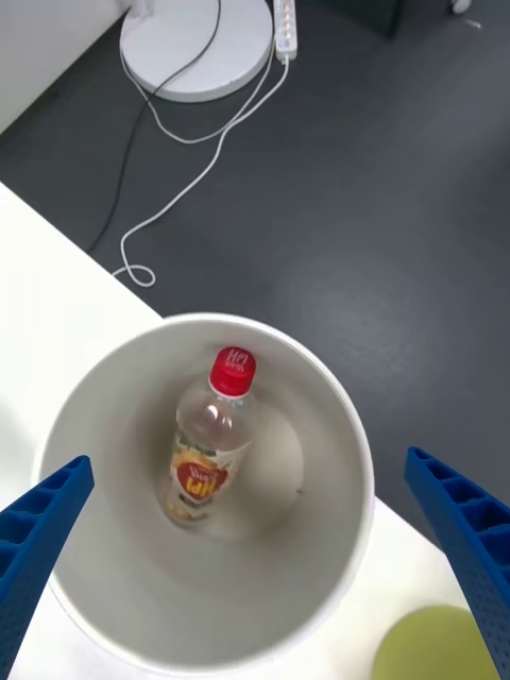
Q1. Turn the image a quarter turn counterclockwise. Which of the power strip or the red cap seen at 231,372 would then be further right?
A1. The red cap.

Q2. Which of the red cap seen at 231,372 or the plastic bottle seen at 215,423 would leave more free room in a box after being packed?
A2. The red cap.

Q3. Which one is the better candidate to be covered up by placing the other over it, the plastic bottle seen at 215,423 or the red cap seen at 231,372?
A3. The red cap.

